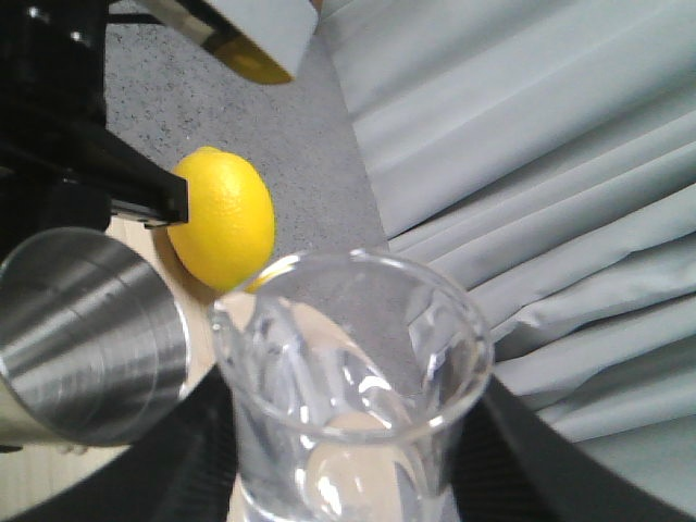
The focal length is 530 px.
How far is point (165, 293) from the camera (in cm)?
13.4
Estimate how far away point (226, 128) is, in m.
0.476
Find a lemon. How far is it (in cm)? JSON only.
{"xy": [225, 239], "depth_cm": 29.7}
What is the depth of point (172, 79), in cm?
43.6
